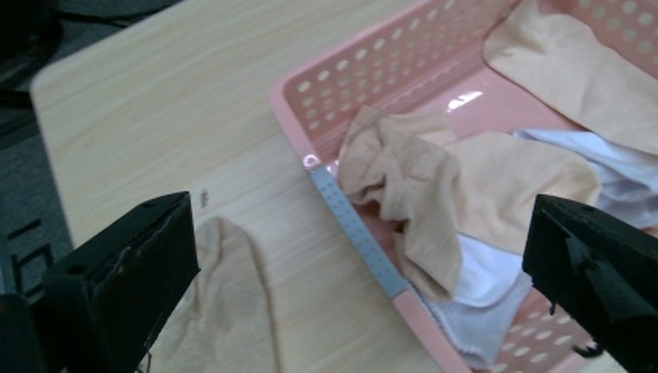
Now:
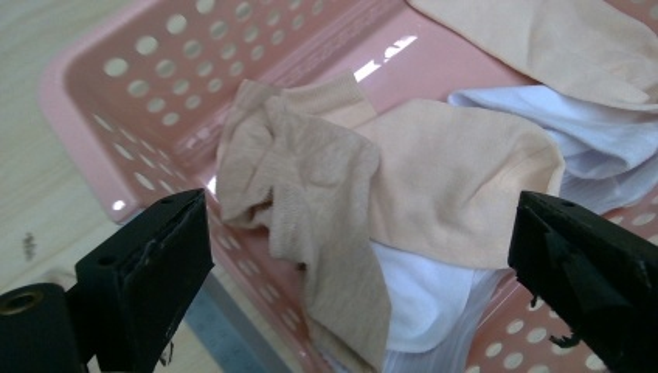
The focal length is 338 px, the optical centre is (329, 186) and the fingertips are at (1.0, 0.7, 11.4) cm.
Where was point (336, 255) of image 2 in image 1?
[425, 222]
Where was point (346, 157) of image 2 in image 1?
[435, 163]
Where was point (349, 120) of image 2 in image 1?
[437, 140]
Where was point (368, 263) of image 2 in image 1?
[449, 228]
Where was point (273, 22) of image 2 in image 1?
[393, 69]
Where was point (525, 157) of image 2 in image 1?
[570, 179]
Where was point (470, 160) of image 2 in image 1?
[527, 176]
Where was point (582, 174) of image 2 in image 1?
[616, 197]
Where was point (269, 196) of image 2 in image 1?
[382, 180]
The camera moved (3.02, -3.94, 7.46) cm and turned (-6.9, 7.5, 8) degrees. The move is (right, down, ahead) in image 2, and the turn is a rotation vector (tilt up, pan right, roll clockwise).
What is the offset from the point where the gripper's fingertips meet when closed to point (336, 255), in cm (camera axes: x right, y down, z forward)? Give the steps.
Match in image 1: (425, 222)
Lens distortion: small
Without the rotation = (425, 222) rotated by (6.9, -7.5, -8) degrees = (380, 171)
Shift in y = 171 - 255 = -84 px
Pixels from centre = 171 - 186 = -15 px
Depth = (focal length · move down - pixels from centre · move ahead) / shift = (338 · (-3.94) - (-15) · 7.46) / (-84) = (-1331.72 - (-111.9)) / (-84) = -1219.82 / (-84) = 14.5 cm
Right of the camera = (x - centre x) · depth / focal length = (336 - 329) · 14.5 / 338 = 0.3 cm
Down from the camera = (y - centre y) · depth / focal length = (255 - 186) · 14.5 / 338 = 3.0 cm
From the fingertips = (right, down, depth) - fingertips = (0.3, 3.0, 14.5) - (1.0, 0.7, 11.4) = (-0.7, 2.3, 3.1) cm
Between the fingers? no
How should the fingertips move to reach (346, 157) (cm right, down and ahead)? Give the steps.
Match in image 1: (435, 163)
Lens distortion: small
Without the rotation = (435, 163) rotated by (6.9, -7.5, -8) degrees = (383, 112)
Shift in y = 112 - 157 = -45 px
Pixels from centre = 112 - 186 = -74 px
Depth = (focal length · move down - pixels from centre · move ahead) / shift = (338 · (-3.94) - (-74) · 7.46) / (-45) = (-1331.72 - (-552.04)) / (-45) = -779.68 / (-45) = 17.3 cm
Right of the camera = (x - centre x) · depth / focal length = (346 - 329) · 17.3 / 338 = 0.9 cm
Down from the camera = (y - centre y) · depth / focal length = (157 - 186) · 17.3 / 338 = -1.5 cm
From the fingertips = (right, down, depth) - fingertips = (0.9, -1.5, 17.3) - (1.0, 0.7, 11.4) = (-0.1, -2.2, 5.9) cm
Between the fingers? no
